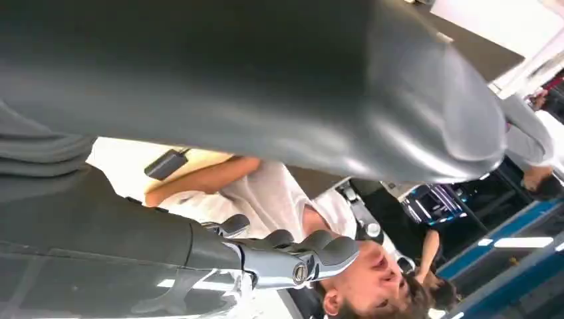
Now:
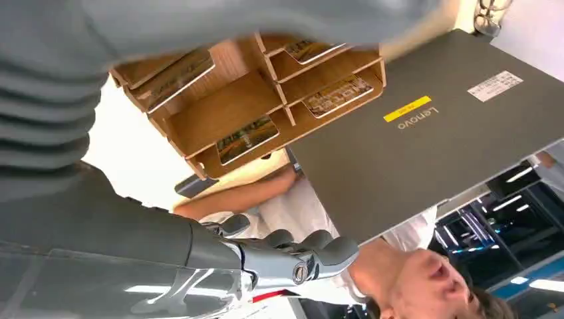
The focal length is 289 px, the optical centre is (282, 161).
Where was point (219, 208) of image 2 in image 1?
[191, 189]
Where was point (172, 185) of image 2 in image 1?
[142, 168]
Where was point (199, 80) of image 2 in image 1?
hidden
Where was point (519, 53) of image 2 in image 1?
[453, 19]
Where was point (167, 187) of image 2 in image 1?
[136, 171]
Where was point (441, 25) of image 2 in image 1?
out of view
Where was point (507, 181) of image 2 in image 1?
hidden
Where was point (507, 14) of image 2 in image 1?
out of view
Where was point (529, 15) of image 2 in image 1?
out of view
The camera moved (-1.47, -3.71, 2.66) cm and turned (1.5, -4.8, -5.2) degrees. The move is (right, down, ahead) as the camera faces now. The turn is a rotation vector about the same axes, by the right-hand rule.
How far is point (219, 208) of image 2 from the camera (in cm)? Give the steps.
Match in image 1: (191, 189)
Lens distortion: small
Corrected for the turn = (191, 189) rotated by (-1.5, 4.8, 5.2) degrees = (214, 189)
Shift in y = 189 - 208 = -19 px
Pixels from centre = 189 - 161 = 28 px
Depth = (focal length * move down - pixels from centre * move ahead) / shift = (289 * (-3.71) - 28 * 2.66) / (-19) = (-1072.19 - 74.48) / (-19) = -1146.67 / (-19) = 60.4 cm
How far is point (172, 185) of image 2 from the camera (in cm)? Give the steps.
Match in image 1: (142, 168)
Lens distortion: small
Corrected for the turn = (142, 168) rotated by (-1.5, 4.8, 5.2) degrees = (170, 164)
Shift in y = 164 - 185 = -21 px
Pixels from centre = 164 - 161 = 3 px
Depth = (focal length * move down - pixels from centre * move ahead) / shift = (289 * (-3.71) - 3 * 2.66) / (-21) = (-1072.19 - 7.98) / (-21) = -1080.17 / (-21) = 51.4 cm
